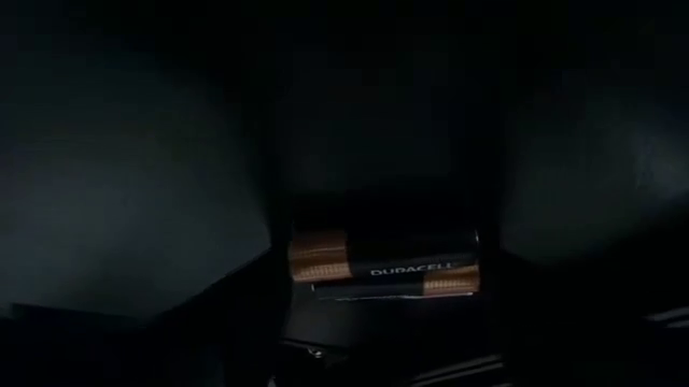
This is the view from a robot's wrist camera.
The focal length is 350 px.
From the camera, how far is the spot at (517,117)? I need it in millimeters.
Roughly 68 mm

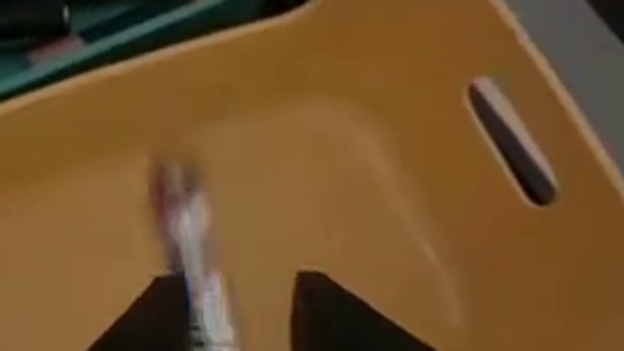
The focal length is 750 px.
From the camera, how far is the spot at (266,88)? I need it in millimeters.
Roughly 211 mm

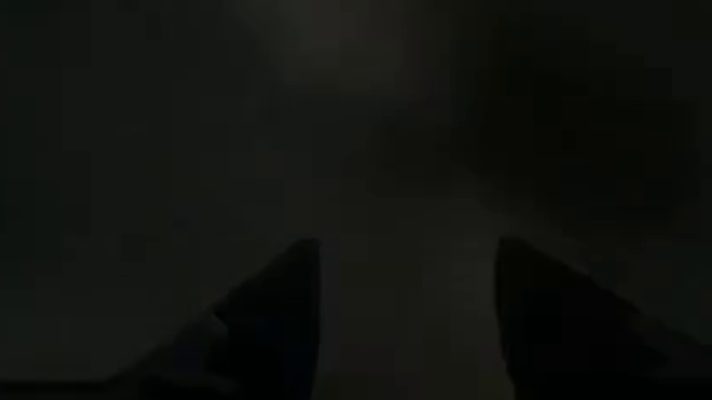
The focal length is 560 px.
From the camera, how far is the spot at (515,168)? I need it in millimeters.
Roughly 165 mm

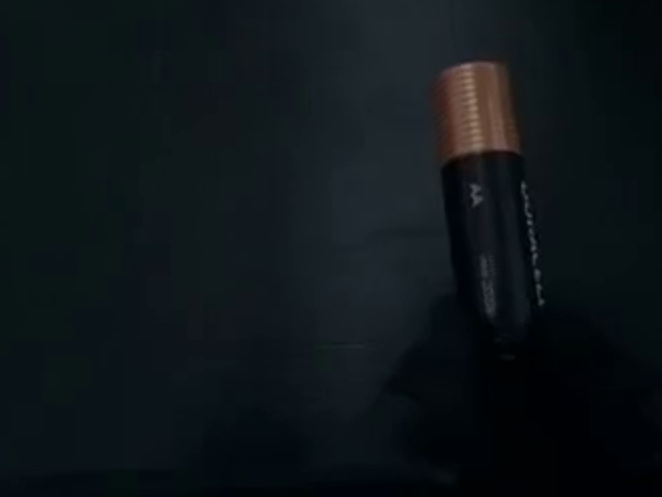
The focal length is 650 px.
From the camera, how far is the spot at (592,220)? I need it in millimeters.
Roughly 104 mm

